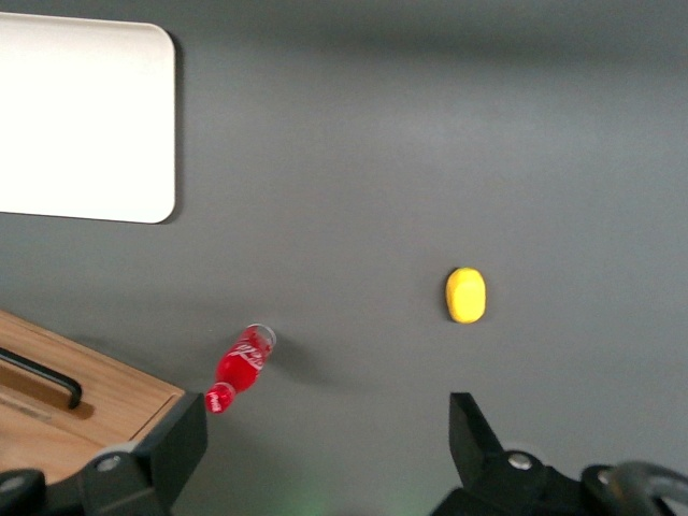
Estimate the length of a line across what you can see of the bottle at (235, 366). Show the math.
Real span ≈ 4.8 cm
Endpoints: (223, 358), (255, 379)
Apparent span = √((255 − 223)² + (379 − 358)²) = 38 px
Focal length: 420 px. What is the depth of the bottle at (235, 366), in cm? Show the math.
Depth = focal length × real span ÷ apparent span = 420 × 4.8 ÷ 38 = 53.1 cm
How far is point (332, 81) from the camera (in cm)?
56.2
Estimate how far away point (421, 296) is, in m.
0.615
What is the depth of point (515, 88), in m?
0.559
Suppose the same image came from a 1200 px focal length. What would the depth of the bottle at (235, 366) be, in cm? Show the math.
Depth = focal length × real span ÷ apparent span = 1200 × 4.8 ÷ 38 = 151.6 cm
